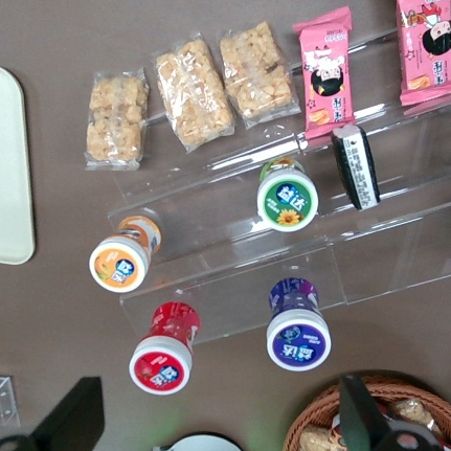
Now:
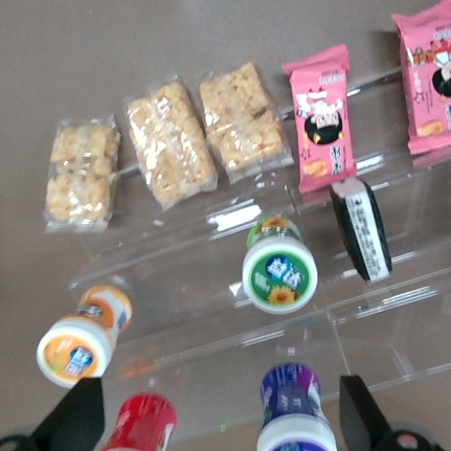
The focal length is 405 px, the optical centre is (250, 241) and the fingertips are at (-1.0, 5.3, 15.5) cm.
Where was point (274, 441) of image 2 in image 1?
[280, 326]
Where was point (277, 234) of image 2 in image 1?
[286, 168]
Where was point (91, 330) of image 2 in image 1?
[132, 246]
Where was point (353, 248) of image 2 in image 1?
[348, 181]
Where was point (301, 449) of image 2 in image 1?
[302, 333]
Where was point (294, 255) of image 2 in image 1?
[300, 184]
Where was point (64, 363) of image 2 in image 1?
[111, 272]
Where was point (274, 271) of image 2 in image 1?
[283, 197]
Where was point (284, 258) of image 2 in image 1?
[291, 186]
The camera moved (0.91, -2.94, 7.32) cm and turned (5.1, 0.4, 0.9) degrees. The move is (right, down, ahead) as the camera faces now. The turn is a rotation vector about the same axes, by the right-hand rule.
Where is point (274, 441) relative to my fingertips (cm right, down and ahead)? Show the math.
Match in image 1: (280, 326)
Lens distortion: small
With the camera's turn undone = (280, 326) rotated by (-5.1, -0.4, -0.9) degrees = (279, 364)
Parallax in y = 364 − 441 = -77 px
Pixels from centre = 364 − 241 = 123 px
Depth = (focal length × move down − pixels from centre × move ahead) ÷ parallax = (405 × (-2.94) − 123 × 7.32) ÷ (-77) = (-1190.7 − 900.36) ÷ (-77) = -2091.06 ÷ (-77) = 27.2 cm
Right of the camera = (x − centre x) × depth ÷ focal length = (274 − 250) × 27.2 ÷ 405 = 1.6 cm
Down from the camera = (y − centre y) × depth ÷ focal length = (441 − 241) × 27.2 ÷ 405 = 13.4 cm
From the fingertips = (right, down, depth) − fingertips = (1.6, 13.4, 27.2) − (-1.0, 5.3, 15.5) = (2.6, 8.1, 11.7) cm
Between the fingers? no
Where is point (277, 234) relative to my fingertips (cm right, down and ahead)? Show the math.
Match in image 1: (286, 168)
Lens distortion: small
With the camera's turn undone = (286, 168) rotated by (-5.1, -0.4, -0.9) degrees = (282, 204)
Parallax in y = 204 − 234 = -30 px
Pixels from centre = 204 − 241 = -37 px
Depth = (focal length × move down − pixels from centre × move ahead) ÷ parallax = (405 × (-2.94) − (-37) × 7.32) ÷ (-30) = (-1190.7 − (-270.84)) ÷ (-30) = -919.86 ÷ (-30) = 30.7 cm
Right of the camera = (x − centre x) × depth ÷ focal length = (277 − 250) × 30.7 ÷ 405 = 2.0 cm
Down from the camera = (y − centre y) × depth ÷ focal length = (234 − 241) × 30.7 ÷ 405 = -0.5 cm
From the fingertips = (right, down, depth) − fingertips = (2.0, -0.5, 30.7) − (-1.0, 5.3, 15.5) = (3.0, -5.8, 15.2) cm
Between the fingers? no
